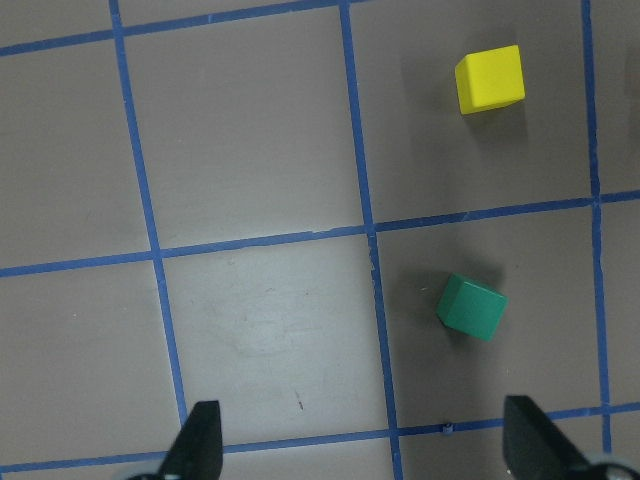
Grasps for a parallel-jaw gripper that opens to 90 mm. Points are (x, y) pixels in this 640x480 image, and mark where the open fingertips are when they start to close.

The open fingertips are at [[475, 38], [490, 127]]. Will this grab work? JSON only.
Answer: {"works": true}

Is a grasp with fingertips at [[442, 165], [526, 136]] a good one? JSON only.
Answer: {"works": false, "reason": "misses"}

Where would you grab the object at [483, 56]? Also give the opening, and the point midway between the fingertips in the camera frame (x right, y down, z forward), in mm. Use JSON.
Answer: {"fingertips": [[479, 38], [492, 127]], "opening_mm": 88, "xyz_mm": [164, -159, 466]}

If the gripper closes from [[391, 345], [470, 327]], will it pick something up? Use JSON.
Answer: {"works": false, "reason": "finger_hits_object"}

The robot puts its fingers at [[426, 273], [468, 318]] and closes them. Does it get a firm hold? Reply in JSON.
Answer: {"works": false, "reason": "finger_hits_object"}

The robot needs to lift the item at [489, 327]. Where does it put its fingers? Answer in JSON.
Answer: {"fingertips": [[428, 314], [507, 293]]}

